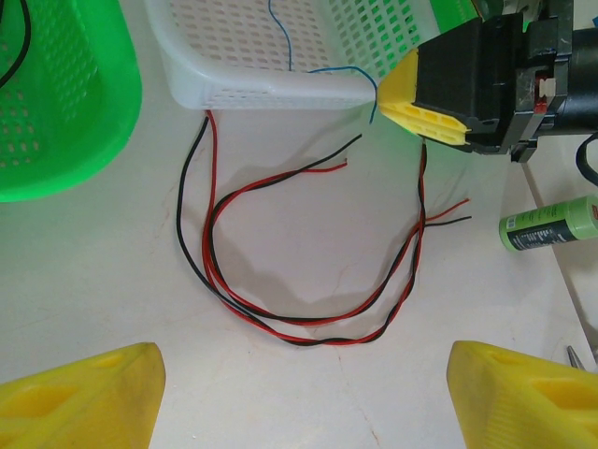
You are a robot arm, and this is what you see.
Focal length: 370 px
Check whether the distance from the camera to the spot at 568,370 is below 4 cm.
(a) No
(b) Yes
a
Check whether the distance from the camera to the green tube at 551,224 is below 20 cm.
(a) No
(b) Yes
a
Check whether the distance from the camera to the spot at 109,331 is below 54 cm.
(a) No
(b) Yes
b
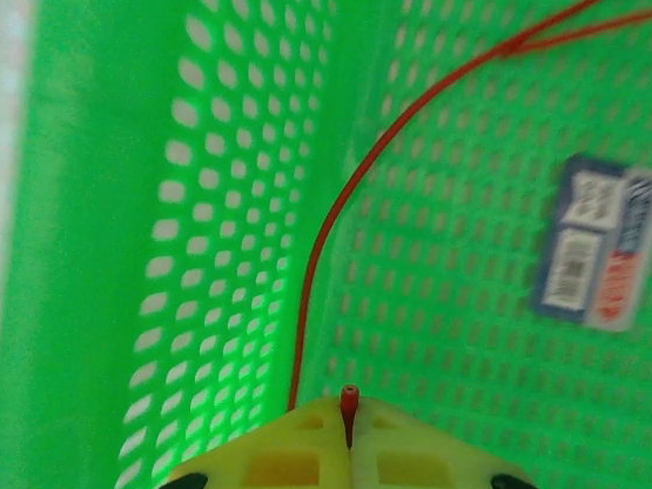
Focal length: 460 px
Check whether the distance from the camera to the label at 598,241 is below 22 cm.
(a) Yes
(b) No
a
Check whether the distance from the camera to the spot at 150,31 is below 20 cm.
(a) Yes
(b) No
a
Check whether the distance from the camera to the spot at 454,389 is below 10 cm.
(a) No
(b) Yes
a
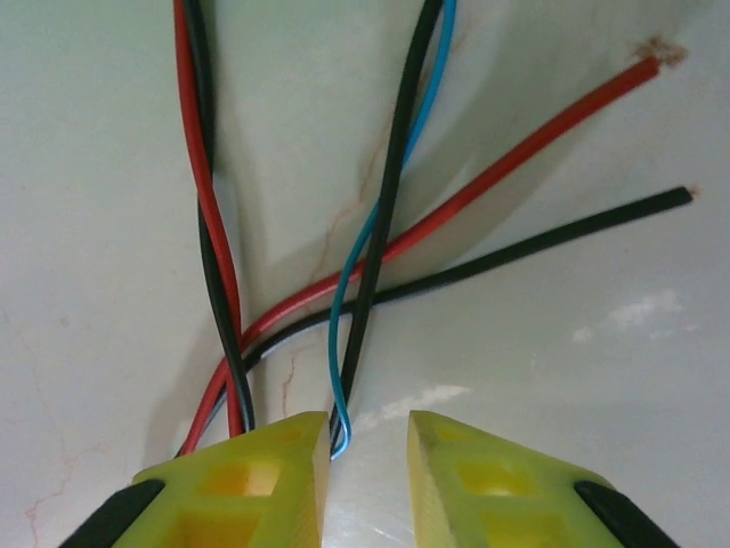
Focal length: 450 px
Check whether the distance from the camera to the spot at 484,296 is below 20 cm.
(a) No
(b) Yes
b
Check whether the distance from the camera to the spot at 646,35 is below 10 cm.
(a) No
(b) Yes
b
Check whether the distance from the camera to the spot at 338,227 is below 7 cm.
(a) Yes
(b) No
b
